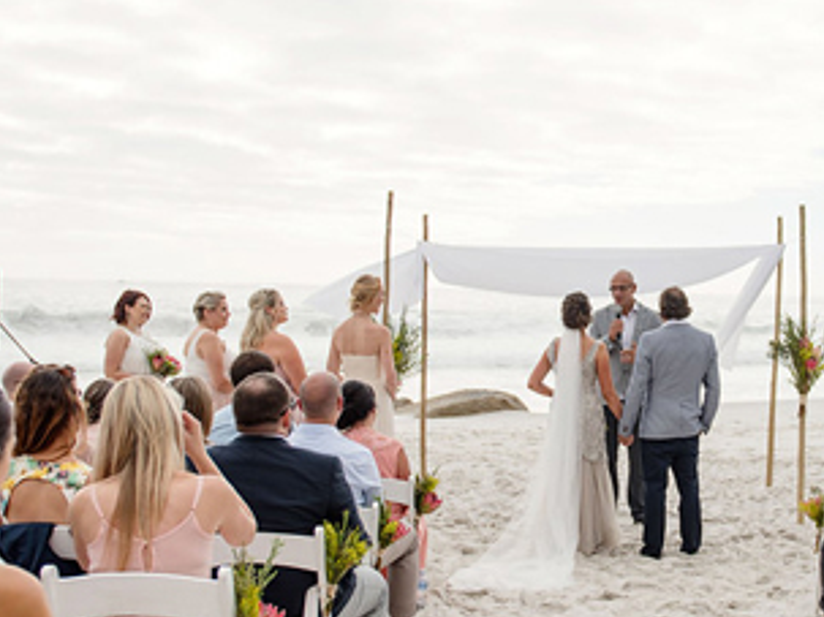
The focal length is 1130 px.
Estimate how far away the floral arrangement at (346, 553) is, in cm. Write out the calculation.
Endpoints: (339, 521), (339, 586)
True span ≈ 23.2 cm
Span in pixels = 586 − 521 = 65 px
Distance = focal length × true span / span in pixels = 1130 × 23.2 / 65 = 403.3 cm
